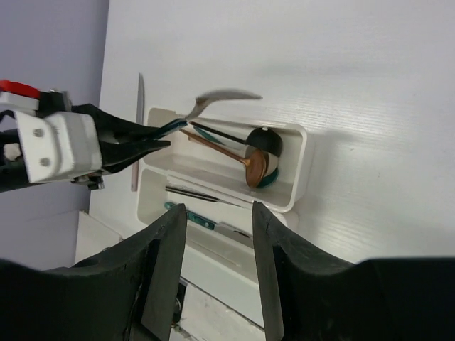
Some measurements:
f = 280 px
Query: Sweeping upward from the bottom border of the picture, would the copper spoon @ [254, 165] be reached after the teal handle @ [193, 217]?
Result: Yes
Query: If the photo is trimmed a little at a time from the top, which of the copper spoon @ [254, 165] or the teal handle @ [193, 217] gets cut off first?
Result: The copper spoon
